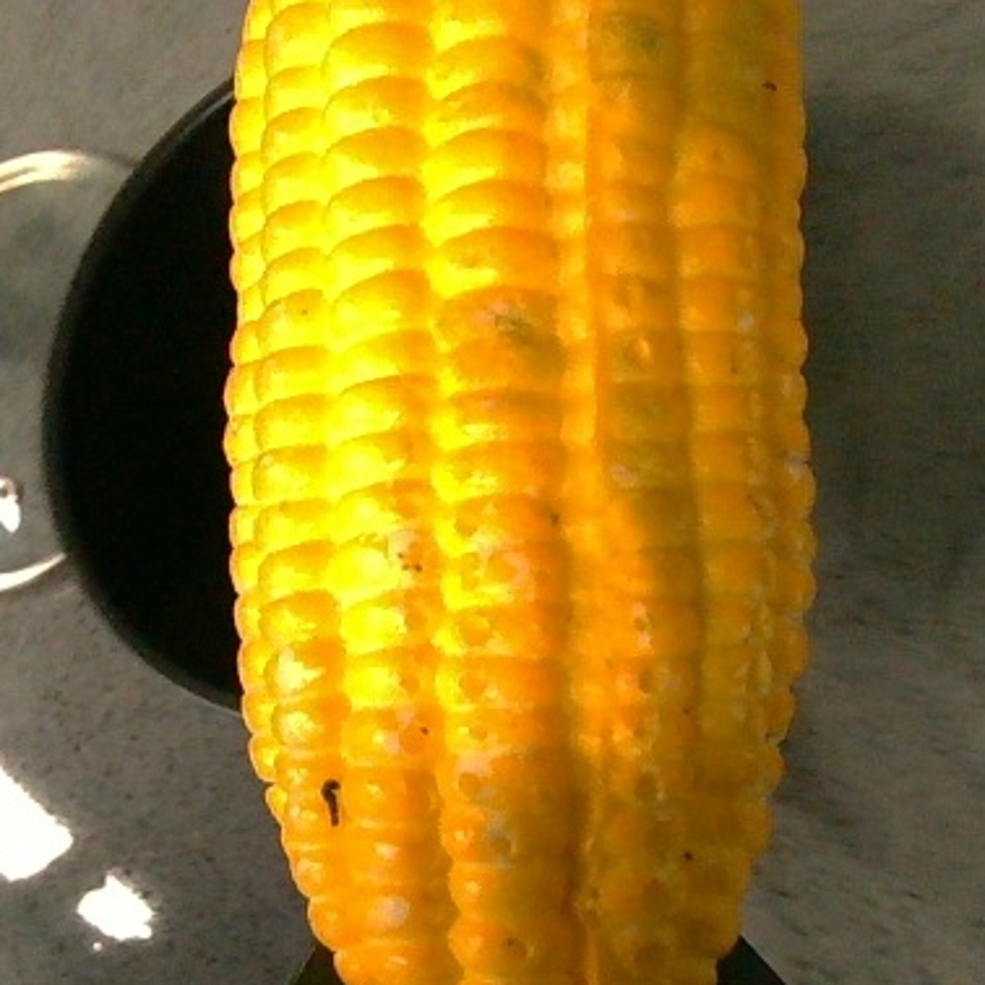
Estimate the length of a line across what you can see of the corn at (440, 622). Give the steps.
Real size ≈ 4.3 cm
Opposite edges: (241, 622), (801, 622)
Size in pixels = 801 - 241 = 560 px
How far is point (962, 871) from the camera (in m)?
0.246
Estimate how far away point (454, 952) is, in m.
0.071
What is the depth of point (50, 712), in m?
0.351
